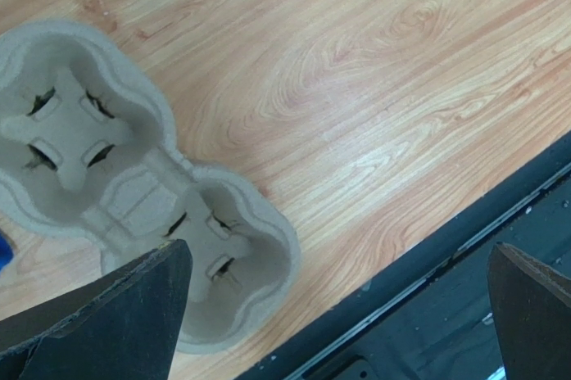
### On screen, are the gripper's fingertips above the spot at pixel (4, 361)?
yes

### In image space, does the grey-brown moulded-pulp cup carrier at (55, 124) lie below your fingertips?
no

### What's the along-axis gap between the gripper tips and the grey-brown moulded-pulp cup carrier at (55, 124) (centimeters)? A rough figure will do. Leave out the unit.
15

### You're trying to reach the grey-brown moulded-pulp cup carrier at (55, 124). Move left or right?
left

